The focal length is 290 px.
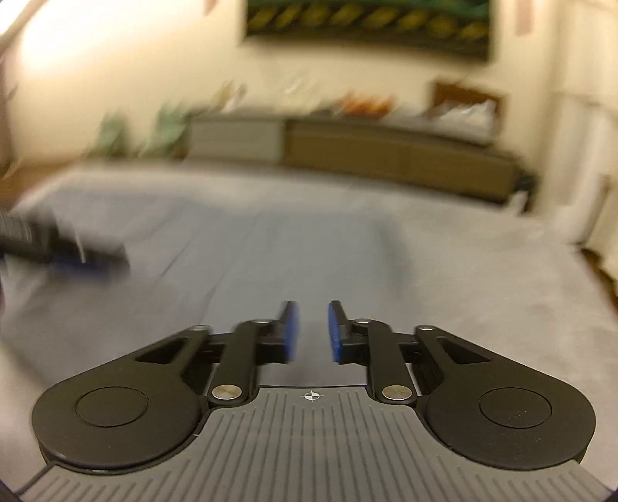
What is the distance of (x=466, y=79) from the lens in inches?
48.36

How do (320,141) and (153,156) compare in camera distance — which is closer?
(320,141)

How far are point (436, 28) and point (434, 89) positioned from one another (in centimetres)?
35.6

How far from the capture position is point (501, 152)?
1112 mm

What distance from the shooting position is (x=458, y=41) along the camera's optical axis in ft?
3.435

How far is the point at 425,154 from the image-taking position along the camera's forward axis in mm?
1196

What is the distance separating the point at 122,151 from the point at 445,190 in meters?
2.442

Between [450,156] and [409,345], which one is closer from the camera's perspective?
[409,345]

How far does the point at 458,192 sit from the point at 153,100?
209.8 cm

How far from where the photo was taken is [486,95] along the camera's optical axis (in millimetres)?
1212

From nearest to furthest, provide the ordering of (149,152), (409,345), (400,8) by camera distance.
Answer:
(409,345), (400,8), (149,152)

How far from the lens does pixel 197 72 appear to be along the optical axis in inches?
59.56

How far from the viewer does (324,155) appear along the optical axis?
132.5 cm

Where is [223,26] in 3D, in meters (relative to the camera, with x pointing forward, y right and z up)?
(1.320, -0.562, 1.361)

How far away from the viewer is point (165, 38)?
139.1 cm

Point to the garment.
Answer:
(270, 247)

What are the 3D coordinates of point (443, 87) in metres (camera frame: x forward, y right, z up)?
(1.266, 0.697, 0.862)

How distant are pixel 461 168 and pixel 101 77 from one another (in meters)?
2.759

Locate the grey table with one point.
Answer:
(482, 270)
